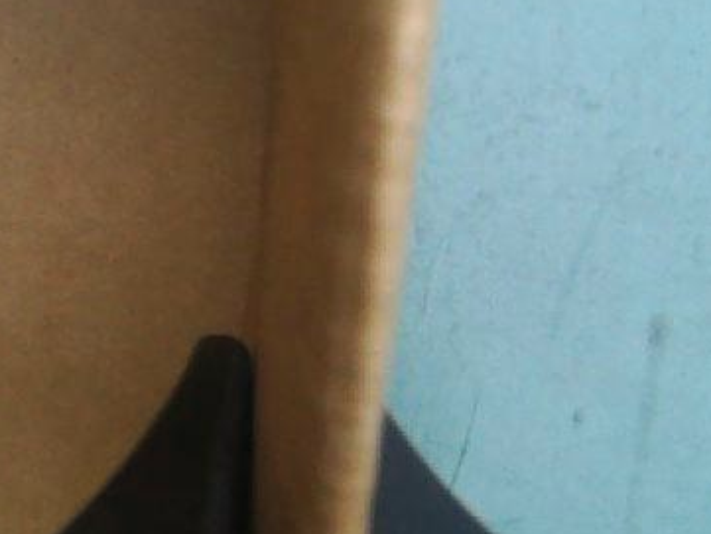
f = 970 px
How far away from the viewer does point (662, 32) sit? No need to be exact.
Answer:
0.33 metres or so.
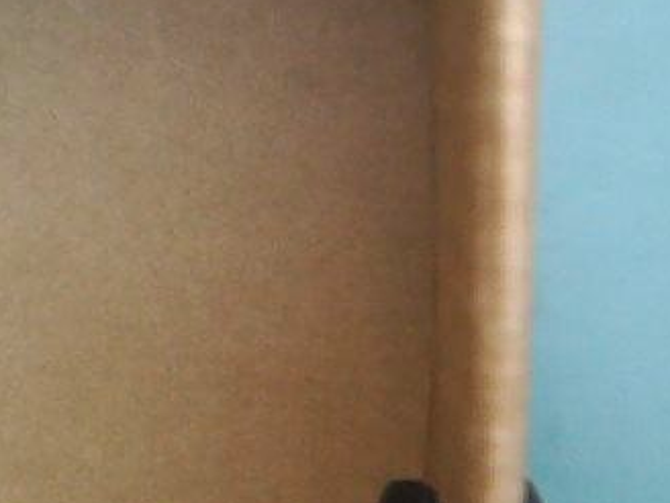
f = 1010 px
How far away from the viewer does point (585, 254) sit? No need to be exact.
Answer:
0.22 metres or so.
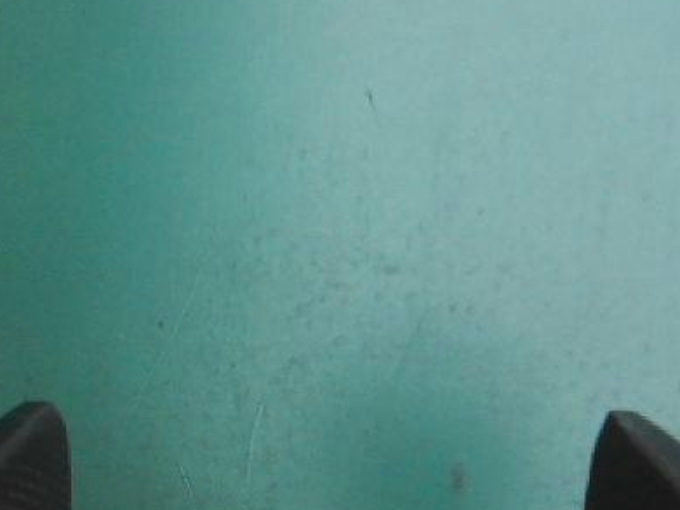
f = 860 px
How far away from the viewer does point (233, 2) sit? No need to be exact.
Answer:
0.34 metres or so.
